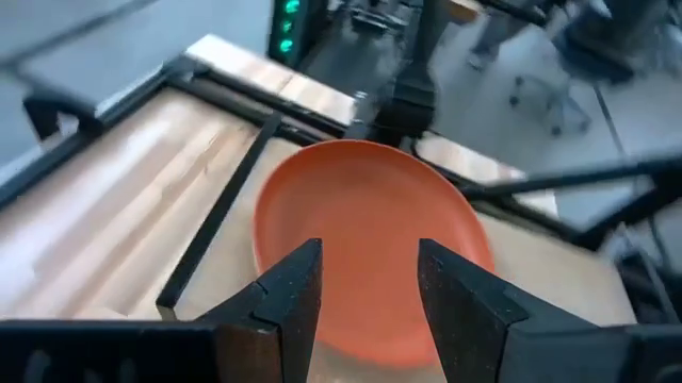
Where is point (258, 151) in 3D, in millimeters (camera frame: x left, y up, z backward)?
(78, 39, -316)

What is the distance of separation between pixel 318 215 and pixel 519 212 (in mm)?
423

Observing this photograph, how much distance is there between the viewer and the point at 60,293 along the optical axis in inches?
13.66

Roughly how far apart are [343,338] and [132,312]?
0.837 feet

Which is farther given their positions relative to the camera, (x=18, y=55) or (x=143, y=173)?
(x=18, y=55)

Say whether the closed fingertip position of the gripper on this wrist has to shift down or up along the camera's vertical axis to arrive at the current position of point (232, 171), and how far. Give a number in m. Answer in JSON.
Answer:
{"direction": "up", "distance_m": 0.052}

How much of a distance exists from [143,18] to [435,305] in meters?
2.63

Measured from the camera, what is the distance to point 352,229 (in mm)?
289

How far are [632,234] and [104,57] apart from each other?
2.28 meters

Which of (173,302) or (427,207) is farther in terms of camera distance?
(427,207)

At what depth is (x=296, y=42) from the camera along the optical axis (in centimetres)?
167.0

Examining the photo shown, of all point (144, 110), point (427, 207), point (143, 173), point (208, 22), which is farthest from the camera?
point (208, 22)

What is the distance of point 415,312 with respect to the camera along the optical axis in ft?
0.83

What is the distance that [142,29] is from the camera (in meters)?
2.05

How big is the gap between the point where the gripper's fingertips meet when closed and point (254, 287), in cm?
4.8

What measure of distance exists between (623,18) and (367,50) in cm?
165.8

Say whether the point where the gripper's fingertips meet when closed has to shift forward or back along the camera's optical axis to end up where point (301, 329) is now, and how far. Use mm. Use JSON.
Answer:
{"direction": "back", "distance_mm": 38}

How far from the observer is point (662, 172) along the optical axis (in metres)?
0.43

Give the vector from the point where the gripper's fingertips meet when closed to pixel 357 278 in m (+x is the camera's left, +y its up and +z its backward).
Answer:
(-0.001, -0.045, -0.154)

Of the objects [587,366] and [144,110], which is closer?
[587,366]

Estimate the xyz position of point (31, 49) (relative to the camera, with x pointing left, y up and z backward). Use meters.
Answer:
(1.565, 0.728, -1.715)

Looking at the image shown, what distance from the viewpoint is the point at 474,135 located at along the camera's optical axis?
2130 mm

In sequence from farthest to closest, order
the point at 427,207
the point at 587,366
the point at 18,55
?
1. the point at 18,55
2. the point at 427,207
3. the point at 587,366

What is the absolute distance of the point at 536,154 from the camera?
2177 mm

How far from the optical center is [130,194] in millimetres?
434

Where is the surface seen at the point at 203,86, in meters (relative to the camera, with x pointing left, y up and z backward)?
(0.232, 0.178, -0.567)

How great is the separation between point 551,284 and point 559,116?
2740mm
